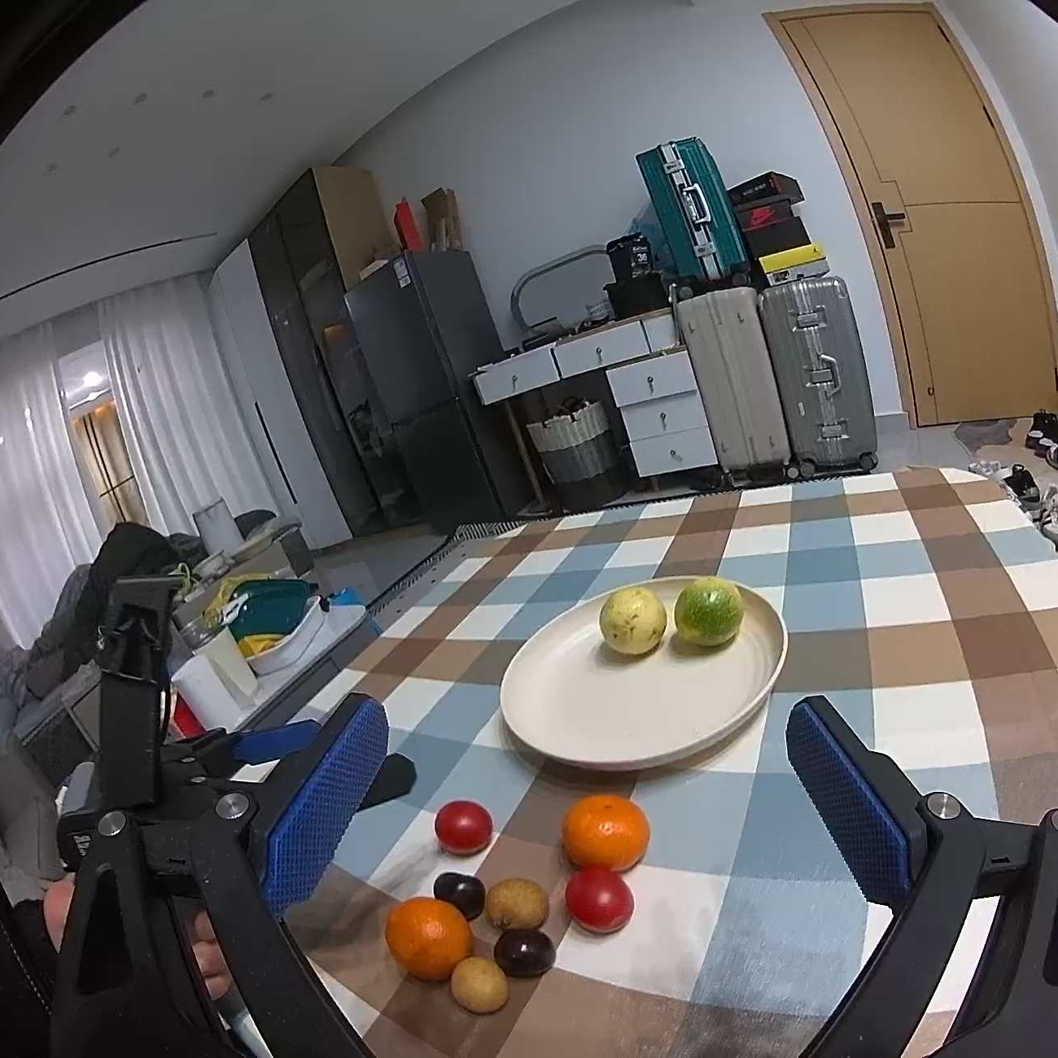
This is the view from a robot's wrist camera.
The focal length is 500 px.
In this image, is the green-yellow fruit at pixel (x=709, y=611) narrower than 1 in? no
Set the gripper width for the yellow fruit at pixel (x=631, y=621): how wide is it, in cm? Approximately 5.1 cm.
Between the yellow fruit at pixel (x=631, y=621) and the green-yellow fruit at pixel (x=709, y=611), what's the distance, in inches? Best guess: 2.2 in.
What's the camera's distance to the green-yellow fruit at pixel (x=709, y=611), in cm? About 33.0 cm from the camera.
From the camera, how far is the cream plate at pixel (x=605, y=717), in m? Close to 0.321 m.
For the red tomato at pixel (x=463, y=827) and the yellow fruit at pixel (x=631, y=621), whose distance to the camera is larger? The yellow fruit, I'd say.
